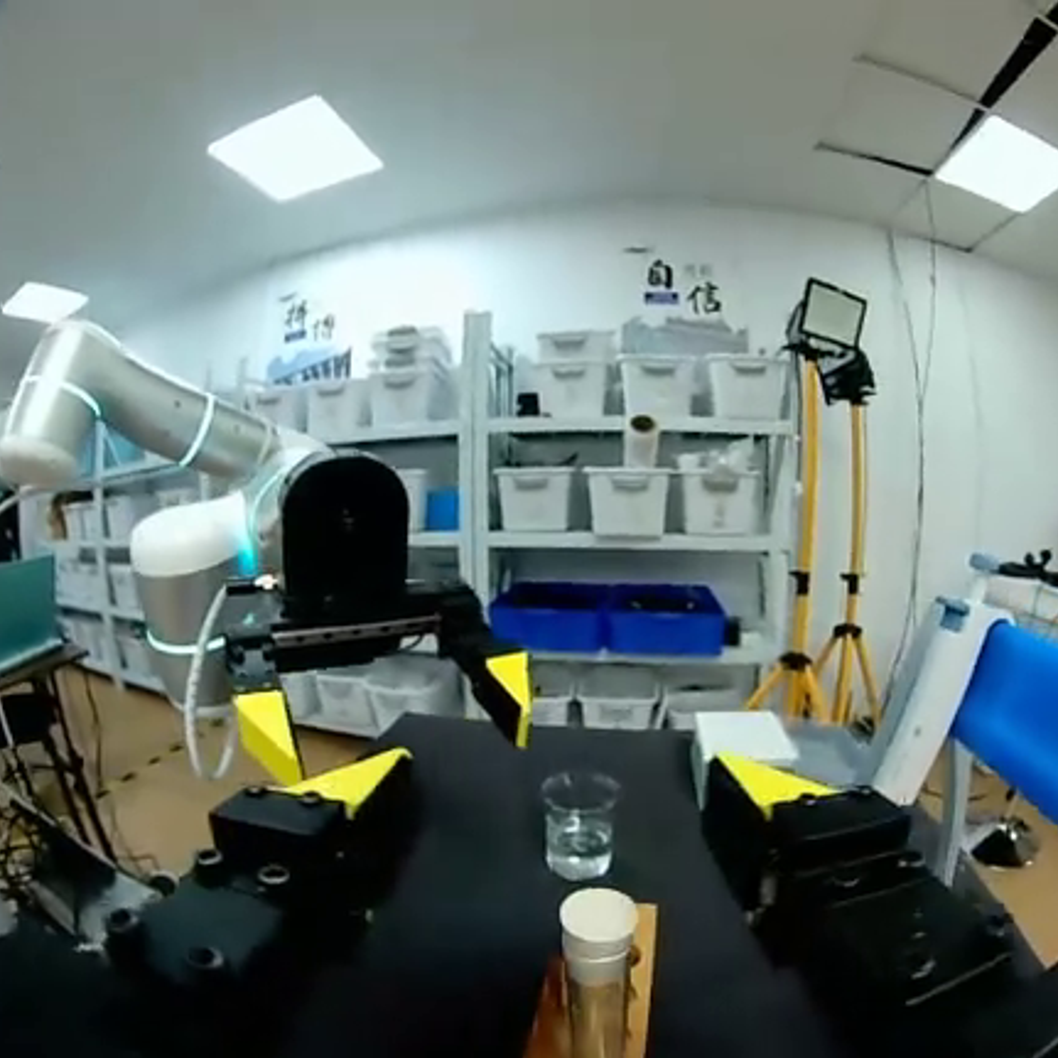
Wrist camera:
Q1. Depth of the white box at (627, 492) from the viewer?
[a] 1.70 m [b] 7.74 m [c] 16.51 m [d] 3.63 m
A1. [a] 1.70 m

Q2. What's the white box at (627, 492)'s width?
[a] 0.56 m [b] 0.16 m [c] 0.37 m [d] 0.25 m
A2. [d] 0.25 m

